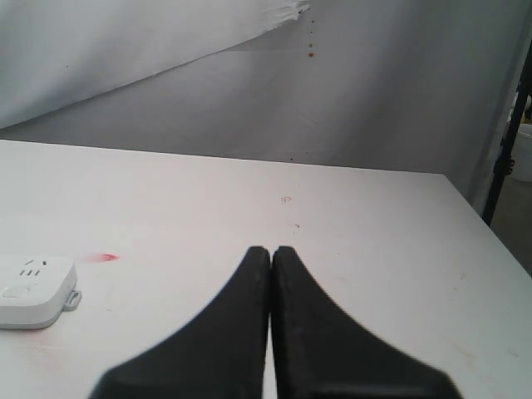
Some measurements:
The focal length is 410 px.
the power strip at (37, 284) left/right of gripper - Left
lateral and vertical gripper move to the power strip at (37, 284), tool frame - Left by 19 cm / down by 13 cm
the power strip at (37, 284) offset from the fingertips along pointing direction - 20 cm
